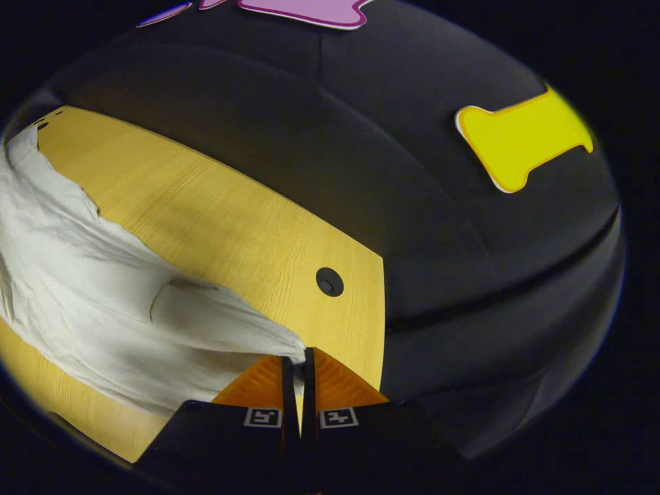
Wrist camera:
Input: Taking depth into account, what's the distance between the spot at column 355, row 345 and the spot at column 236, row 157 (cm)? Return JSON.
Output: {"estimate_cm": 39.6}
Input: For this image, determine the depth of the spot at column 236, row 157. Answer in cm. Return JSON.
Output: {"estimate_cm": 30.8}
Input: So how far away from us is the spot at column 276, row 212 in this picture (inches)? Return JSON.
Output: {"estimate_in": 15.0}
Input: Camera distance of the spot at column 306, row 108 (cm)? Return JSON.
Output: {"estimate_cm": 21.8}
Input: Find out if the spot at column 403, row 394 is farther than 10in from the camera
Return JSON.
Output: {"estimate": true}
